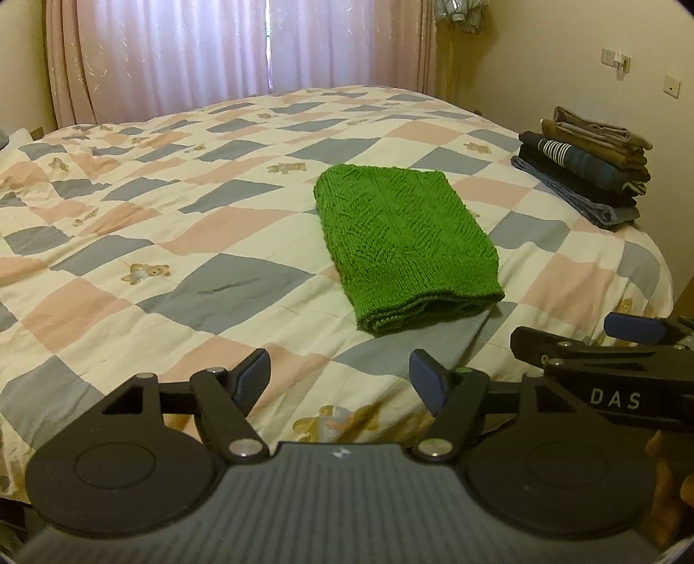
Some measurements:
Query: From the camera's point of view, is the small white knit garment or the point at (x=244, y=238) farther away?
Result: Small white knit garment not found.
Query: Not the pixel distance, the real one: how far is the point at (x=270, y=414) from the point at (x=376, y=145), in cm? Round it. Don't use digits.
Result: Sixty-four centimetres.
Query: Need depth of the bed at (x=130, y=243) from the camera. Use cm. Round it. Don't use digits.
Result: Forty-four centimetres.
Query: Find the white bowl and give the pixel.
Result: Not found.
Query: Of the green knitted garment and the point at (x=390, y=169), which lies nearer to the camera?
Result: The green knitted garment.
